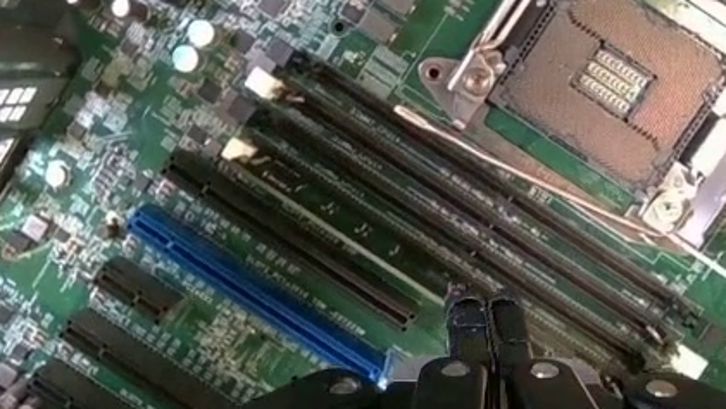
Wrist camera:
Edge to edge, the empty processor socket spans 2.3 in.
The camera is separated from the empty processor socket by 8.2 in.
